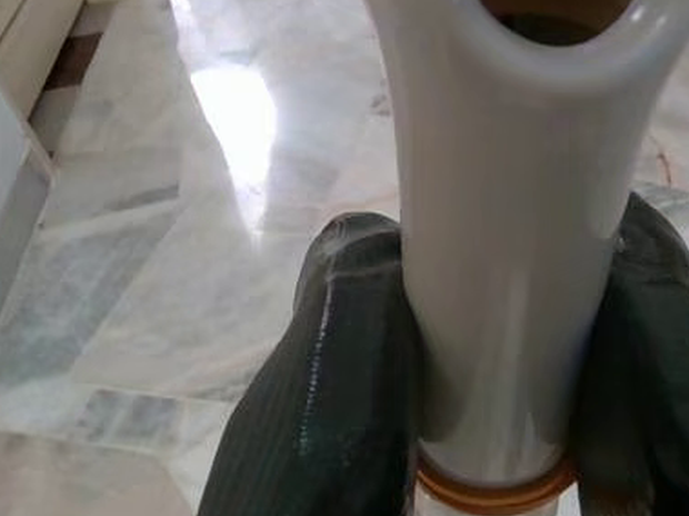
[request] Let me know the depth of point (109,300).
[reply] It's 118.9 cm away.
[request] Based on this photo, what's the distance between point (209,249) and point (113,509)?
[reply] roughly 42.1 cm
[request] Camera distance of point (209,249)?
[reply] Maybe 122.0 cm.
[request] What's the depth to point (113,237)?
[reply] Point (113,237) sits about 129.0 cm away.
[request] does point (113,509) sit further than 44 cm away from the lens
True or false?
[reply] True
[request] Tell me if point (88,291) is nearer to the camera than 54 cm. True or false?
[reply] False
